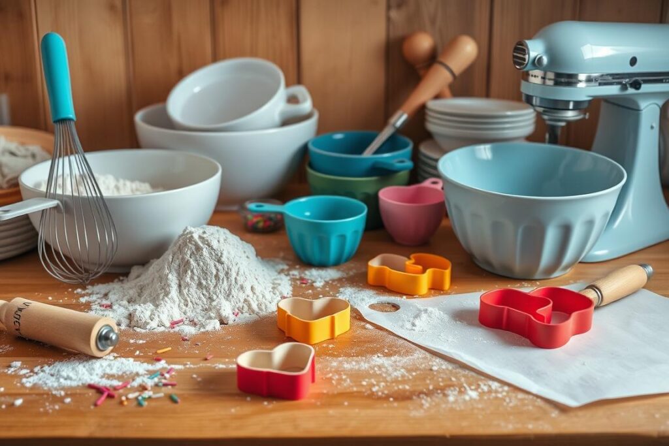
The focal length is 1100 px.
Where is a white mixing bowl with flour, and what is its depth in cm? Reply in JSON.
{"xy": [145, 209], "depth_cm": 125.1}
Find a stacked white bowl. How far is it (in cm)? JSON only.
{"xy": [236, 126], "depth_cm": 142.4}
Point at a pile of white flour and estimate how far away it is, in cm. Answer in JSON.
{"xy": [194, 284], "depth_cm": 119.5}
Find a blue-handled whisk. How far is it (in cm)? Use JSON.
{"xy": [72, 187], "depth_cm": 126.4}
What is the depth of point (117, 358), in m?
1.10
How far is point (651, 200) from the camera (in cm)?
136.5
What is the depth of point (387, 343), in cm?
113.2
